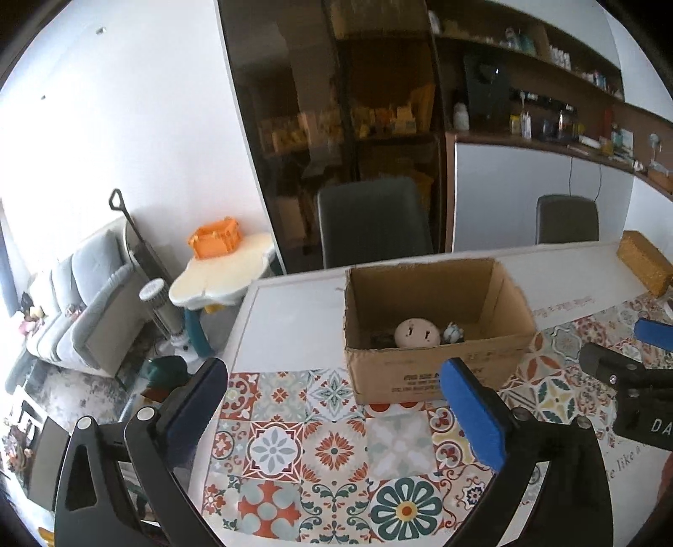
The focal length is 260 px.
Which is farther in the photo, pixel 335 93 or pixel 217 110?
pixel 217 110

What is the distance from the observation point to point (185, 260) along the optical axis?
1673mm

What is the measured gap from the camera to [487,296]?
1.225 feet

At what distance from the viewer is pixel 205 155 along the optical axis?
1.246 metres

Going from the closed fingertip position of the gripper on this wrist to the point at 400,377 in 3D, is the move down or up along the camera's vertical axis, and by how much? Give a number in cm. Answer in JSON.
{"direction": "down", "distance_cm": 7.5}

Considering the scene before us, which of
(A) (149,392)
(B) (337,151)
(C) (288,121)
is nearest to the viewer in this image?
(A) (149,392)

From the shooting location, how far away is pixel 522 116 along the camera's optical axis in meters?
0.866

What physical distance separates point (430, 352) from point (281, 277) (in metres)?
0.486

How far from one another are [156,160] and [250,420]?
5.494 feet

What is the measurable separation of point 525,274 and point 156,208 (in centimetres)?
199.5

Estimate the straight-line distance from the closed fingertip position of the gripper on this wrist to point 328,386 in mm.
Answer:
295

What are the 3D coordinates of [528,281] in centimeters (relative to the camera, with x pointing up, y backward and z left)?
(1.1, -48.9, -46.2)

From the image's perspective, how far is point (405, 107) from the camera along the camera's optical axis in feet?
3.123

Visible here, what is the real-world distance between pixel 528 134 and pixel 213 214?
1913mm

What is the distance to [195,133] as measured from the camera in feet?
3.799

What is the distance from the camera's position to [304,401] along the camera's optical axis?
381 millimetres

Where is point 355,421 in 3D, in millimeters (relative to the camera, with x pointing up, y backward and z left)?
(-198, -340, -32)

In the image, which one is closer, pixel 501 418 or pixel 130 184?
pixel 501 418

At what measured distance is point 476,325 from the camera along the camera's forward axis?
418mm

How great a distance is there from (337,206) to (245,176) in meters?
0.791

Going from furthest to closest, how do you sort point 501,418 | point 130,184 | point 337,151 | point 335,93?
point 130,184 > point 337,151 > point 335,93 > point 501,418

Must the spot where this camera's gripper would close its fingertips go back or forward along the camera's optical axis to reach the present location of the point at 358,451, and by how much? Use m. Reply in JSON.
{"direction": "forward", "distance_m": 0.172}

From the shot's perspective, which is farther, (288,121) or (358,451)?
(288,121)

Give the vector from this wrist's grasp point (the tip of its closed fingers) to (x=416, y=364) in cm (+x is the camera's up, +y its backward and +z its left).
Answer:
(-5.3, -13.9, -9.2)

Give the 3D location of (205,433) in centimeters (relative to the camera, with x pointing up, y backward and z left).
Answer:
(-24.7, -34.3, 21.6)

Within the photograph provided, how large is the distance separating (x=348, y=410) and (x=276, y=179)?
1.049m

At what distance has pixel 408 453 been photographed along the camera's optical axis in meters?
0.285
